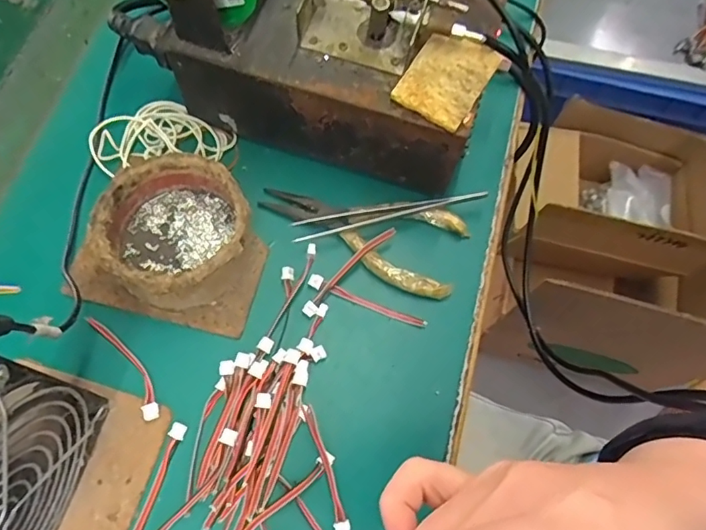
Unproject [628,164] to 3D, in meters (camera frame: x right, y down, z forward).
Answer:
(0.465, -0.168, 0.910)

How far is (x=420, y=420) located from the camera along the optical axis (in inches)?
12.01

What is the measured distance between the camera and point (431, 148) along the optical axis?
31.2 cm

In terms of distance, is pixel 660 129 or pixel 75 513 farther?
pixel 660 129

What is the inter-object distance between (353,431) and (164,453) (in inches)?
4.14

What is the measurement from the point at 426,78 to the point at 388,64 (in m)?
0.025

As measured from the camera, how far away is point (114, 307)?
12.38 inches

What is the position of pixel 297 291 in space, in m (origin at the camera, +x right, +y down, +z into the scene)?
(-0.034, 0.017, 0.325)

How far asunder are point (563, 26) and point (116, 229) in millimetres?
1054

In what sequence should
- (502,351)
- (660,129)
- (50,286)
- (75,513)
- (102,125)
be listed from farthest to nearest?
1. (502,351)
2. (660,129)
3. (102,125)
4. (50,286)
5. (75,513)

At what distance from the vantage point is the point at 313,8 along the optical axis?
310mm

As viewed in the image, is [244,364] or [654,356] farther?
[654,356]

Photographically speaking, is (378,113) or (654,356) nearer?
(378,113)

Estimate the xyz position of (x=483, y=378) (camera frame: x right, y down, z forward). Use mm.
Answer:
(259, 226, 1046)

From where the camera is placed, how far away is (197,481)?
0.913 ft

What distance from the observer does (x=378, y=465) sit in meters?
0.293

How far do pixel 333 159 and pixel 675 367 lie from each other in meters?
0.779

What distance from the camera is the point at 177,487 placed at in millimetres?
278

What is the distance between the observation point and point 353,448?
0.296 meters

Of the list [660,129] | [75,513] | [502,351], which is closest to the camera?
[75,513]

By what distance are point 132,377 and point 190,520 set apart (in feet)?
0.280

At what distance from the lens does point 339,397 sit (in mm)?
306

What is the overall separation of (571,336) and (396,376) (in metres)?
0.671
